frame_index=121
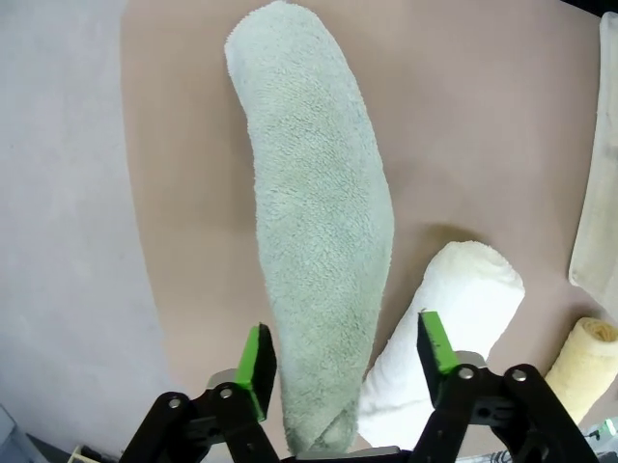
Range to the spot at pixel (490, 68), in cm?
I'd estimate 22.5 cm.
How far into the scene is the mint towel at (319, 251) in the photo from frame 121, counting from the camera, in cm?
The mint towel at (319, 251) in the photo from frame 121 sits about 12.7 cm away.
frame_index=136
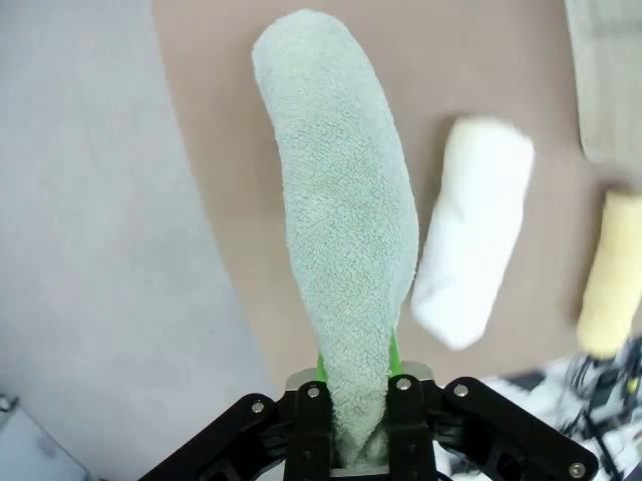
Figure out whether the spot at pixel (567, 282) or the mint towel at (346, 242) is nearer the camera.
The mint towel at (346, 242) is closer to the camera.
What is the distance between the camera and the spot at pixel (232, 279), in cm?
Roughly 42.6 cm from the viewpoint.
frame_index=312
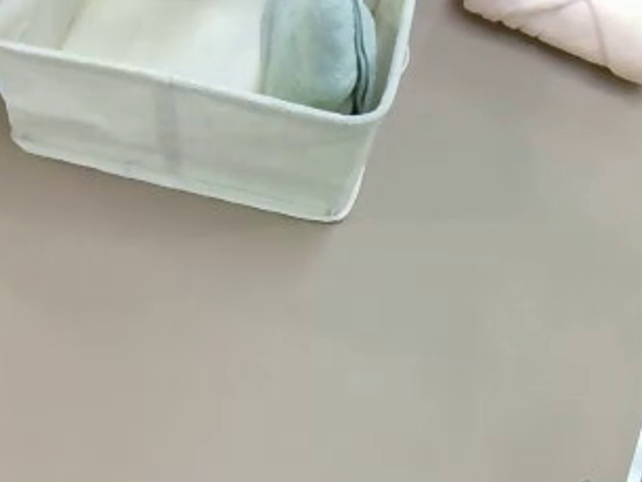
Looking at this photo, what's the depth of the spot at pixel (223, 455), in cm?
Estimated at 51.1 cm.
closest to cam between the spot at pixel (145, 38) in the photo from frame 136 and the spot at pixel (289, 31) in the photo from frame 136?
That's the spot at pixel (289, 31) in the photo from frame 136.
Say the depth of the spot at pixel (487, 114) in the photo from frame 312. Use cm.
Somewhere near 65.8 cm.
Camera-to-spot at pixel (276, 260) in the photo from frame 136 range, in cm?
Around 41.1 cm.
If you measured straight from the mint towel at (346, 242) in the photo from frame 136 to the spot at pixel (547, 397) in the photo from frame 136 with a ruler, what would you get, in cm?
Roughly 86.8 cm in a straight line.
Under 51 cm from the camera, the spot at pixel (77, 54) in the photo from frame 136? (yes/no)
No
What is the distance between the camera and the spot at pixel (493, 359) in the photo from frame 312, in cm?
I'd say 57.0 cm.
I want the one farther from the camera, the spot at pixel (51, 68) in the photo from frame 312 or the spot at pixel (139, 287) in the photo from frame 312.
The spot at pixel (139, 287) in the photo from frame 312 is the more distant one.
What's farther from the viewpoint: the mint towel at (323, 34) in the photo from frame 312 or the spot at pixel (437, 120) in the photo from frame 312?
It's the spot at pixel (437, 120) in the photo from frame 312.
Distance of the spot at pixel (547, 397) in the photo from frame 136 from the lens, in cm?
I'd say 70.1 cm.
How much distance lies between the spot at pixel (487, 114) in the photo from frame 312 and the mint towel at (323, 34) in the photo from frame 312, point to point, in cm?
Roughly 22.8 cm.
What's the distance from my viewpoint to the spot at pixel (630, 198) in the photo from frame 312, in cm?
Estimated at 65.0 cm.
